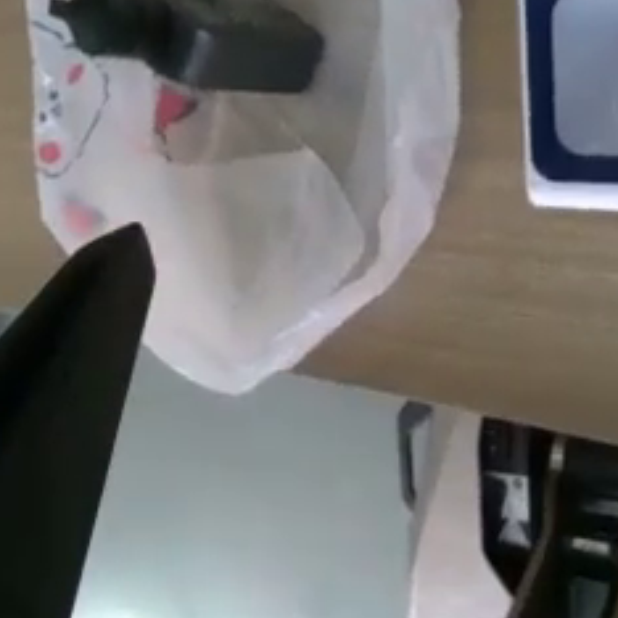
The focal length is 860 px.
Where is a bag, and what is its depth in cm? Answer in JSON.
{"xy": [275, 186], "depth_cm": 50.6}
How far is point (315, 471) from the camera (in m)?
1.525
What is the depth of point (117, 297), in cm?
11.2
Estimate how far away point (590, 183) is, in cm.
36.0
